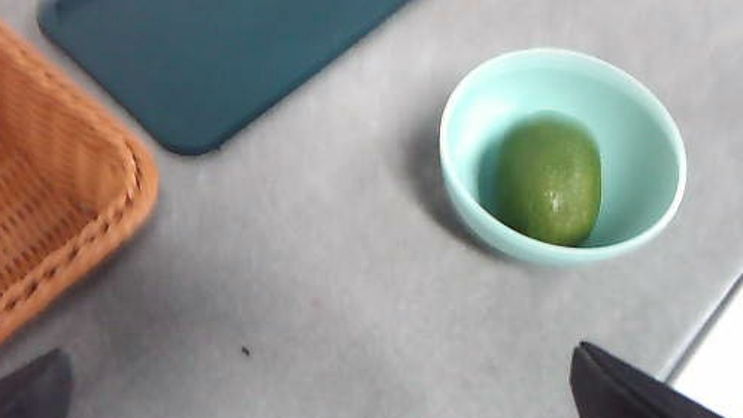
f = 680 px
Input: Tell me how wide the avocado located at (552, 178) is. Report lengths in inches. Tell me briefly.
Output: I'd put it at 2.0 inches.
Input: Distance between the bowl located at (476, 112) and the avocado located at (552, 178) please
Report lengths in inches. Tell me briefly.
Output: 3.1 inches or so.
